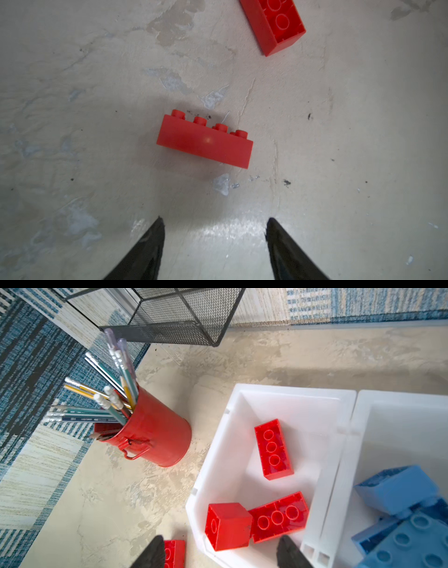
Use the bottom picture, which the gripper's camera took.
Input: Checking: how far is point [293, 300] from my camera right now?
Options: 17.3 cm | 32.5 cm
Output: 32.5 cm
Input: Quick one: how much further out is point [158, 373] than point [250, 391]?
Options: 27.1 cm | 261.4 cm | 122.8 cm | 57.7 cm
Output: 27.1 cm
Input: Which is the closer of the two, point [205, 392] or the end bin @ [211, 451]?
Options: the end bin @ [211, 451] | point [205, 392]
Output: the end bin @ [211, 451]
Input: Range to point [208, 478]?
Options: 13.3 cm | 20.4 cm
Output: 20.4 cm
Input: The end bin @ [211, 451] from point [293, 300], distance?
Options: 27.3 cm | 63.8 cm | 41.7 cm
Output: 27.3 cm
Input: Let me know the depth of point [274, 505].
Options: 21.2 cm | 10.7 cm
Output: 21.2 cm
